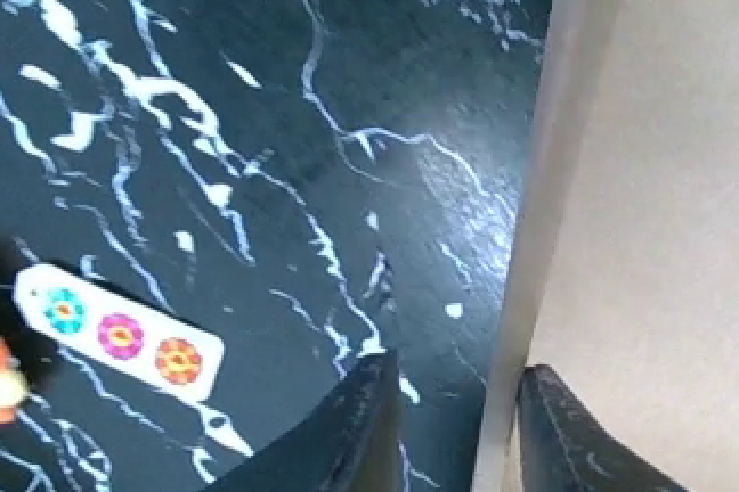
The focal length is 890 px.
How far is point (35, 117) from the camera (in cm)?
28.2
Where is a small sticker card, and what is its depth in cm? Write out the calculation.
Location: (108, 326)
Edge pixels: (15, 288), (216, 375)
Size in pixels = √((216 − 15)² + (375 − 288)²) = 219 px
Actual size ≈ 7.6 cm
Depth = focal length × actual size / size in pixels = 890 × 7.6 / 219 = 30.9 cm
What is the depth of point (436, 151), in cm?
26.1
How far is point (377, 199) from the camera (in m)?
0.270
